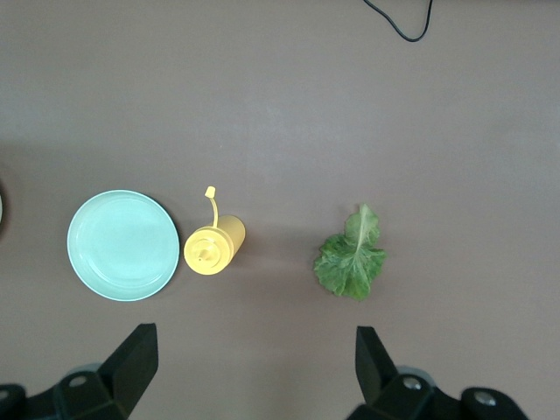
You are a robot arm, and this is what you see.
What's the as-the-crow-flies distance from pixel [119, 76] to pixel [136, 87]? (in m) Reply in plain English.
Best guess: 0.035 m.
Pixel [12, 277]: less than 0.5 m from camera? (Y/N)
N
So is pixel [167, 79] further from the camera than 0.4 m, would you say? (Y/N)
Y
Estimate depth: pixel [136, 87]. (in m) Reply in plain English.
About 0.586 m from the camera.
How long would a straight line from pixel [533, 24] to pixel [167, 79] be? (in m) Reply in plain English.
It comes to 0.627 m.
How far into the scene is pixel [533, 24], counting from the camera? (in m) Reply in plain English.
Looks like 0.565 m.
I want to know how far pixel [146, 215] is from the camera. (in m) Reply in plain English.
Around 0.598 m.
